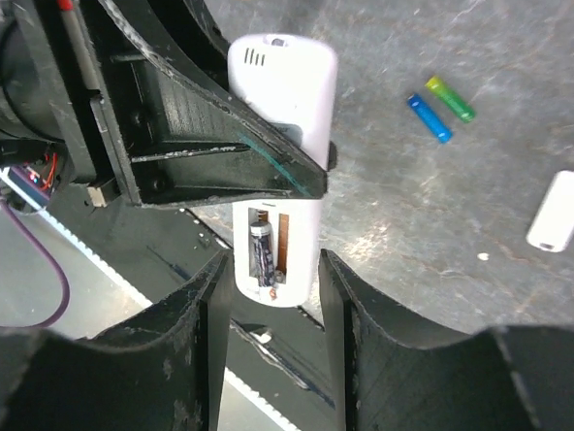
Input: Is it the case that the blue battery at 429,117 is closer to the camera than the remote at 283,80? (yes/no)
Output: No
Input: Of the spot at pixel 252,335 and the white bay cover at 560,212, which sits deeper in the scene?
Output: The spot at pixel 252,335
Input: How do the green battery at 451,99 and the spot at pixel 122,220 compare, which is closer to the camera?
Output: The green battery at 451,99
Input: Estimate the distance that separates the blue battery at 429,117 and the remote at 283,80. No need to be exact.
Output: About 18 cm
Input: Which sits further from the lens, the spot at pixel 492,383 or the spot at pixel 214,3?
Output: The spot at pixel 214,3
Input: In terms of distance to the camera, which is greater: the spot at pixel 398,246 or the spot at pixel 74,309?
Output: The spot at pixel 74,309
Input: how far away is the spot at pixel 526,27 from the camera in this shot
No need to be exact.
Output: About 26 cm
